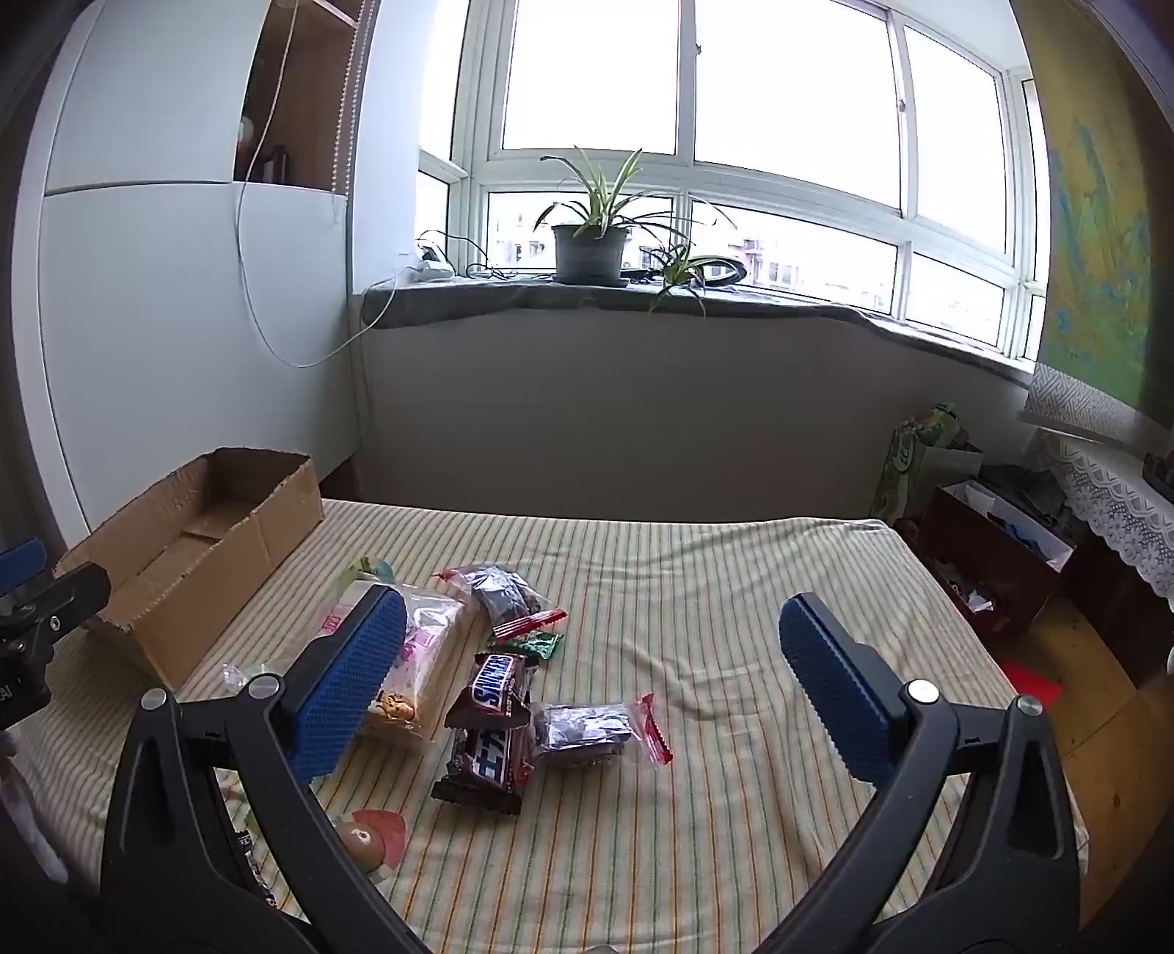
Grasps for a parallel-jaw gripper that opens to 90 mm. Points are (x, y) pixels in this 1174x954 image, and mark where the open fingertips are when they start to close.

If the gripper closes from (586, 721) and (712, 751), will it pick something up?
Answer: No

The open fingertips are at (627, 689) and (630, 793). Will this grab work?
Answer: No

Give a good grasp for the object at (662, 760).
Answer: [[636, 688], [660, 795]]

